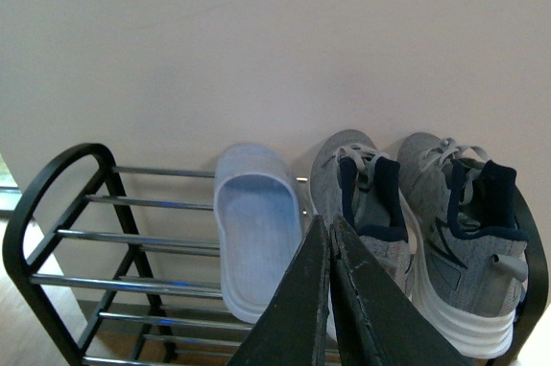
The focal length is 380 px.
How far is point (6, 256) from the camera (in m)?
0.36
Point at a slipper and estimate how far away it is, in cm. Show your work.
Pixel: (255, 200)
Opposite edges: (219, 235), (300, 228)
Size in the image = √((300 - 219)² + (235 - 228)²) = 81 px
Physical size ≈ 8.5 cm
Distance = focal length × physical size / size in the image = 380 × 8.5 / 81 = 39.9 cm
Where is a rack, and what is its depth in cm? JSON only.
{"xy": [276, 334], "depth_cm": 6.1}
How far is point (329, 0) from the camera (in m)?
0.43
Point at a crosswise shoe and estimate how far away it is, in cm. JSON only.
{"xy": [456, 197], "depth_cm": 31.7}
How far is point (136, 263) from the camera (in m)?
0.65
